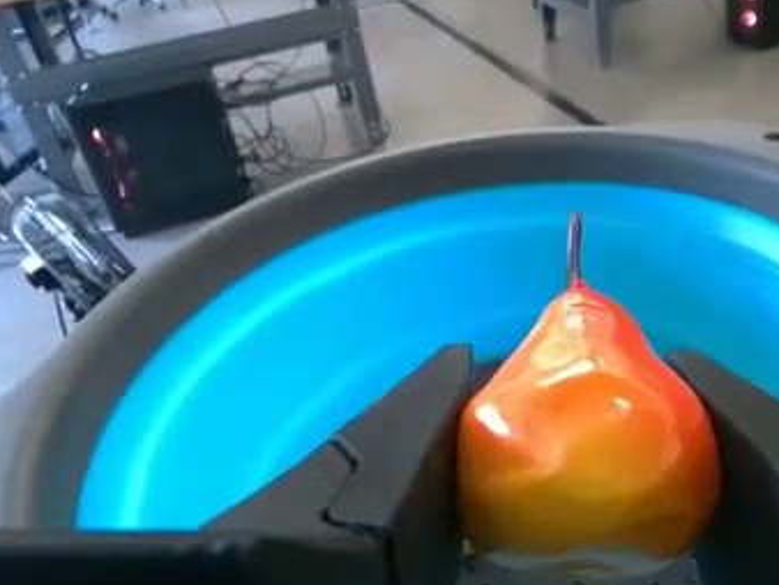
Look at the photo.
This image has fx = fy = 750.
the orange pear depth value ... 8 cm
